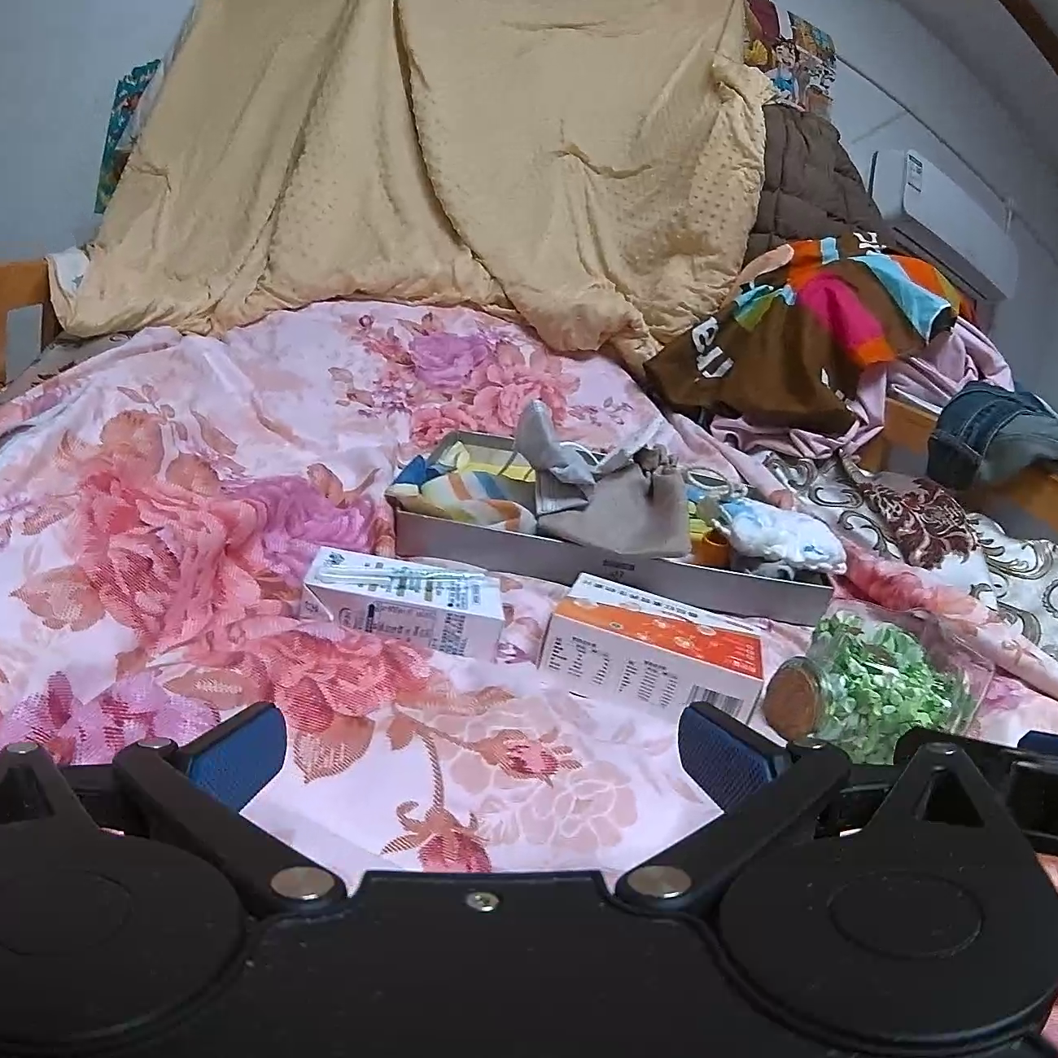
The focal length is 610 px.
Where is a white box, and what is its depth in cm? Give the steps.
Pixel: (436, 608)
Edge pixels: (304, 585), (503, 619)
Apparent size = √((503 - 304)² + (619 - 585)²) = 202 px
Physical size ≈ 11.2 cm
Depth = focal length · physical size / apparent size = 610 · 11.2 / 202 = 33.8 cm
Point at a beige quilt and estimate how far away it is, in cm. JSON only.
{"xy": [549, 163], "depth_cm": 103.6}
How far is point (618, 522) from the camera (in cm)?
44.4
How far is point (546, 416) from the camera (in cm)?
44.6
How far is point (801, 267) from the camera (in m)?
0.811
